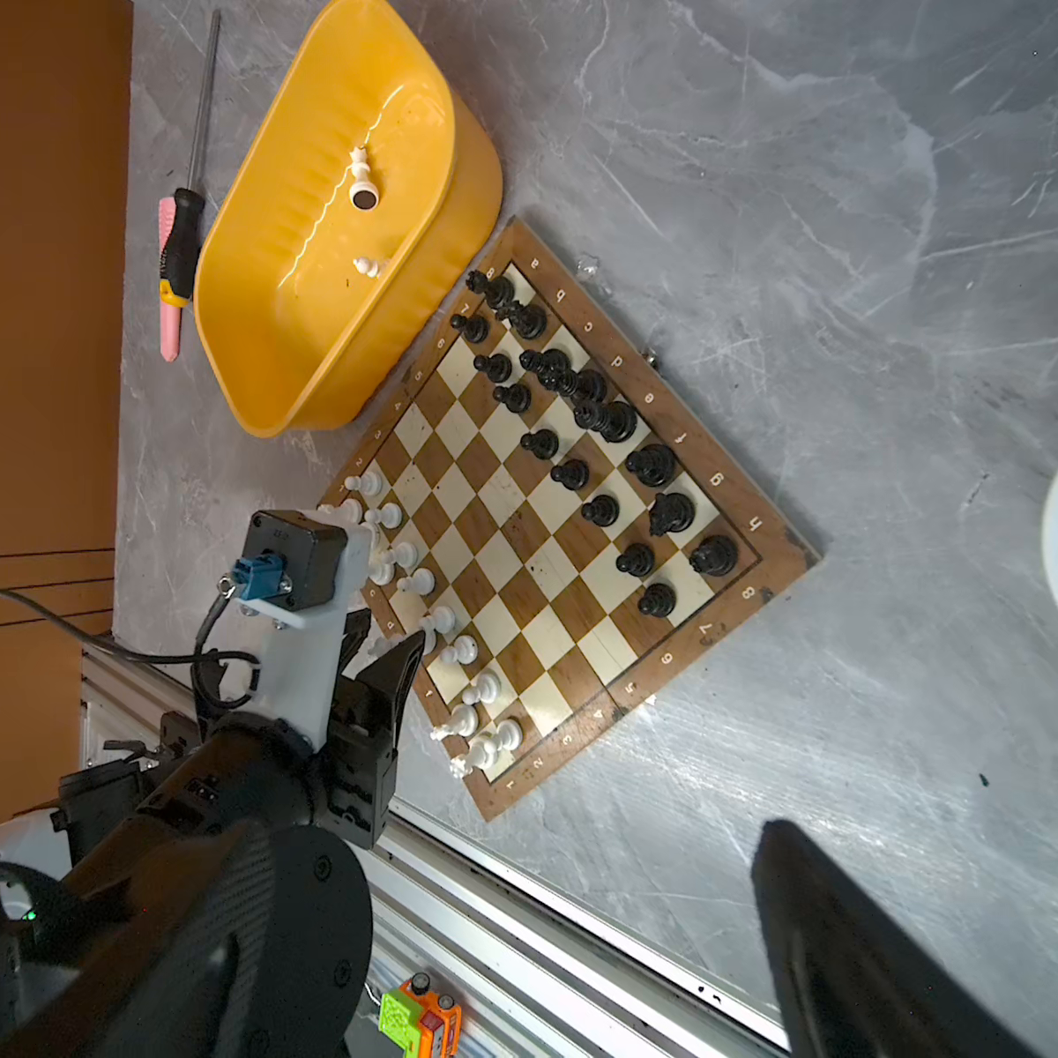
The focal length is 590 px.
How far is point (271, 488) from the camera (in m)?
0.507
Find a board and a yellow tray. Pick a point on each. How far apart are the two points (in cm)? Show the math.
Board: at (579, 655), depth ≈ 32.1 cm
Yellow tray: at (303, 328), depth ≈ 47.2 cm
Offset across the image ≈ 29.0 cm
Depth offset = 47.2 − 32.1 = 15.1 cm
Total distance = √(offset across the image² + depth offset²) = √(29.0² + 15.1²) = 32.7 cm
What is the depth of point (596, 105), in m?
0.328
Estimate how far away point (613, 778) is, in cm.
32.9
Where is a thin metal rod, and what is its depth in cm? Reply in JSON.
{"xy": [204, 108], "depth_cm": 55.4}
